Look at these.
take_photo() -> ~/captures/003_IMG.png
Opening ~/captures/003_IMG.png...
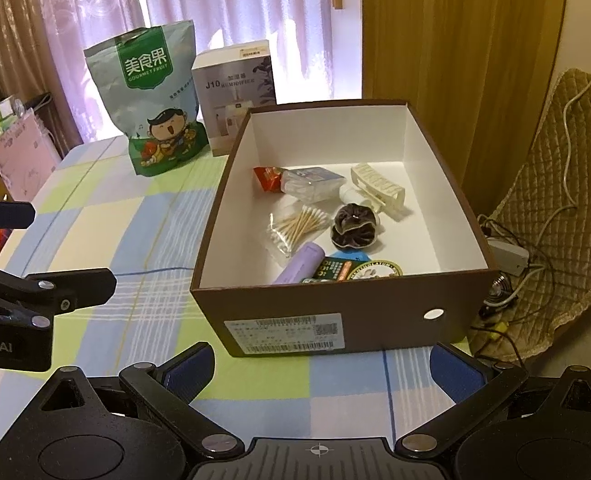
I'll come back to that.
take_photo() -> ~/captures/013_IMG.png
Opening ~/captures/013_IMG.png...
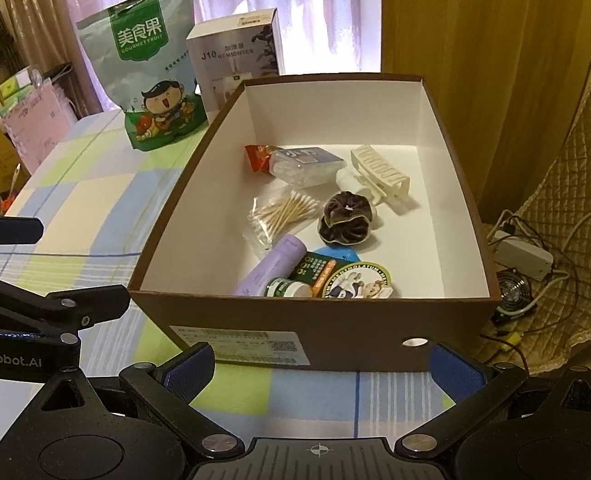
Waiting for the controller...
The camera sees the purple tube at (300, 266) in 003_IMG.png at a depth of 14.5 inches.
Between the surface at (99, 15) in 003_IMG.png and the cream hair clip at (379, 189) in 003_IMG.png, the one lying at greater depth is the surface at (99, 15) in 003_IMG.png.
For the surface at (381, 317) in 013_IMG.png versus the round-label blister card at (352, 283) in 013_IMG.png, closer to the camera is the surface at (381, 317) in 013_IMG.png.
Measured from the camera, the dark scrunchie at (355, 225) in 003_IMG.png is 15.1 inches away.
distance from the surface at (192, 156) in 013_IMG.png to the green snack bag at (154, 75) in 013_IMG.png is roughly 10.8 inches
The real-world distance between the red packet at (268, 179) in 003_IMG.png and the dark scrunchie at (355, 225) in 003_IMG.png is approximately 6.4 inches.
